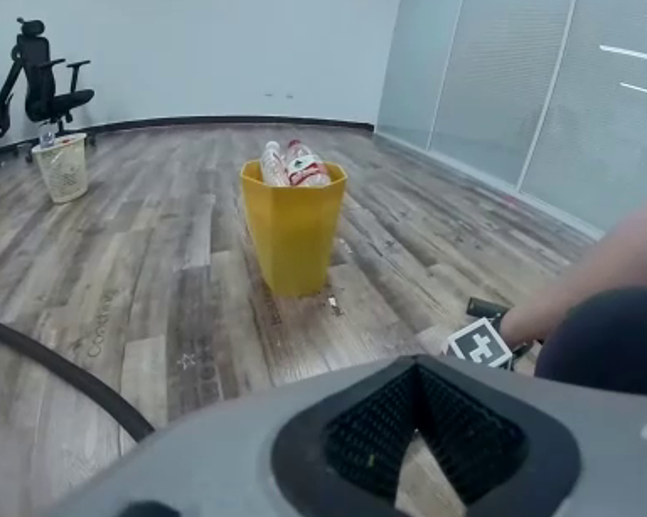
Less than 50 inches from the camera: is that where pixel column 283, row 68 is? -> no
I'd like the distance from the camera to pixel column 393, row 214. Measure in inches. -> Looks like 42.4 inches.
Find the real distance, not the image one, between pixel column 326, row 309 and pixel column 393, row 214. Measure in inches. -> I'd say 24.5 inches.
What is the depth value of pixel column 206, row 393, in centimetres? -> Maybe 44.9 centimetres.
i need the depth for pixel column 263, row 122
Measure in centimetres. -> 297.5 centimetres, roughly.
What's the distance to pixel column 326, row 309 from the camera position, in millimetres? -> About 626 millimetres.
